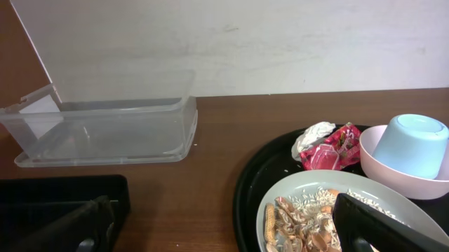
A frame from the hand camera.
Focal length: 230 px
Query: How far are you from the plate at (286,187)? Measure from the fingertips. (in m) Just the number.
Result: 0.230
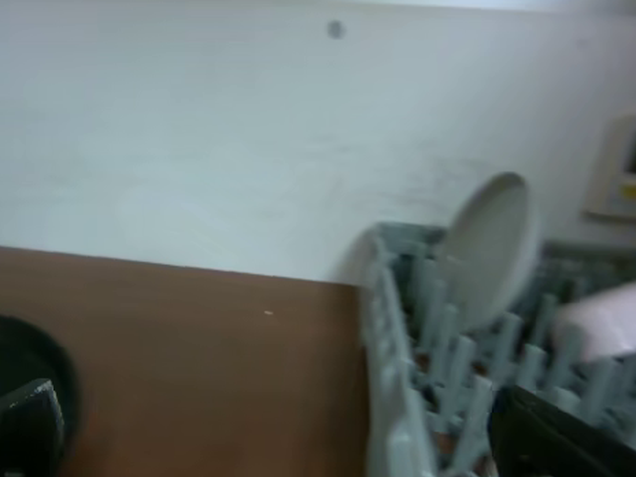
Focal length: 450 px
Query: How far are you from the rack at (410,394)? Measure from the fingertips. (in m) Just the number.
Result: 0.202
